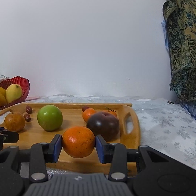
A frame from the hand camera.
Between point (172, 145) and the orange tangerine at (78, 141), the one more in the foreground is the orange tangerine at (78, 141).
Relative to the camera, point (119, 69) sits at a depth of 67.2 cm.
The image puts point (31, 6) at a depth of 59.6 cm.
